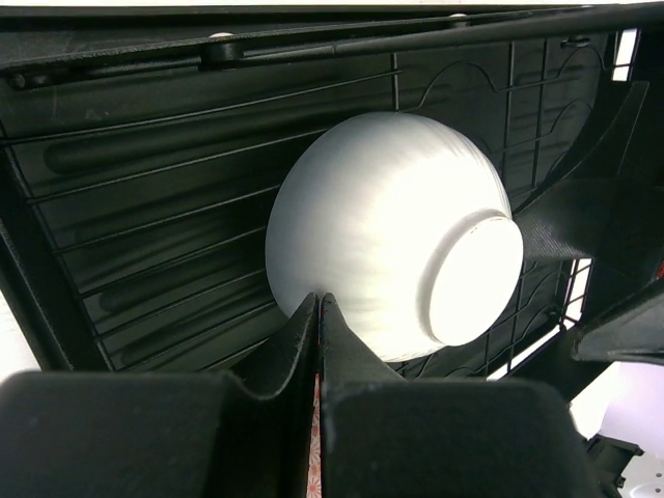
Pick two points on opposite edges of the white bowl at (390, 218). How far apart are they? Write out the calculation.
Actual size ≈ 9.9 cm
Edge pixels: (284, 182), (513, 288)
Size in pixels = √((513 − 284)² + (288 − 182)²) = 252 px
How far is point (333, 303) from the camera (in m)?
0.130
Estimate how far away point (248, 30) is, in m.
0.157
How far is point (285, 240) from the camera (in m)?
0.152
